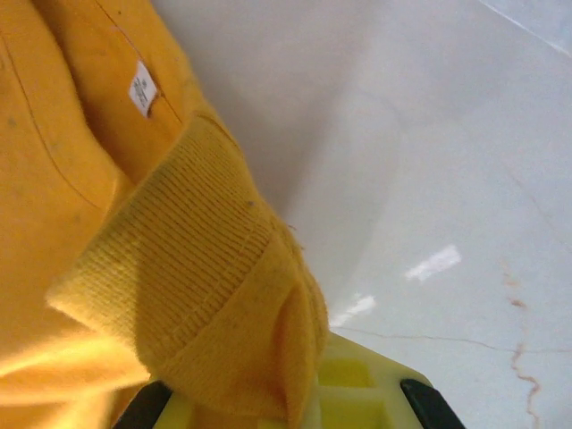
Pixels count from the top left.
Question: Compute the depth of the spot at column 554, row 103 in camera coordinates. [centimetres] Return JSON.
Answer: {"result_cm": 13}

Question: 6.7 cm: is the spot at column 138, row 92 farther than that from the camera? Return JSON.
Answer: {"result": true}

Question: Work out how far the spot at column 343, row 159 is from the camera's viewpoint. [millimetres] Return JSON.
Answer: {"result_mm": 139}

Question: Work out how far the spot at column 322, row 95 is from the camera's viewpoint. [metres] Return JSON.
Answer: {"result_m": 0.14}

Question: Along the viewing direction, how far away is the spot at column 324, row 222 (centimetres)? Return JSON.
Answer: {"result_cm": 14}

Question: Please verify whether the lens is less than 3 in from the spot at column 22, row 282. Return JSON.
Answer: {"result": false}

